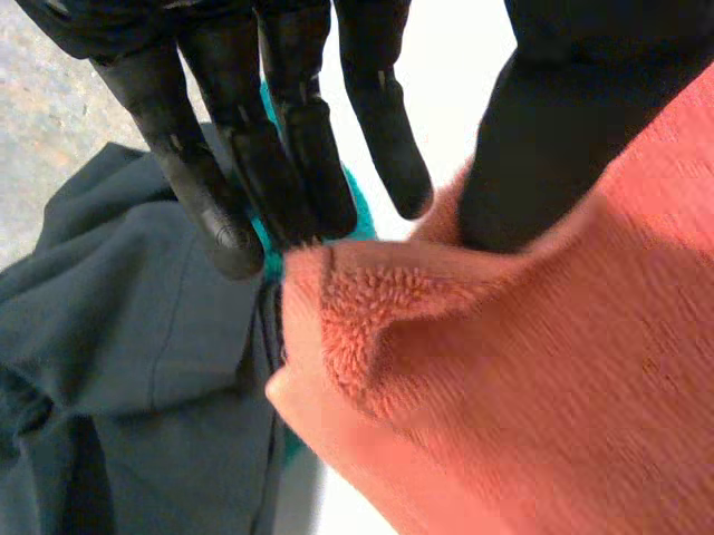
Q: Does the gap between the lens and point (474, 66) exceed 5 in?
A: Yes
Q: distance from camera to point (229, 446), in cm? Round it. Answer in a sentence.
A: Relative to the camera, point (229, 446) sits at a depth of 16 cm.
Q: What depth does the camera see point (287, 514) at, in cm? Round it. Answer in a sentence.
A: Looking through the camera, point (287, 514) is about 17 cm away.
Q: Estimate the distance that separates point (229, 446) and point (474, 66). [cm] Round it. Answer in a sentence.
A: Going straight from point (229, 446) to point (474, 66) covers 24 cm.
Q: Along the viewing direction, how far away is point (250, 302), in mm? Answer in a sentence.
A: The distance between the lens and point (250, 302) is 170 mm.
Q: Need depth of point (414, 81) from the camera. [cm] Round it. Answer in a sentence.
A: The depth of point (414, 81) is 30 cm.
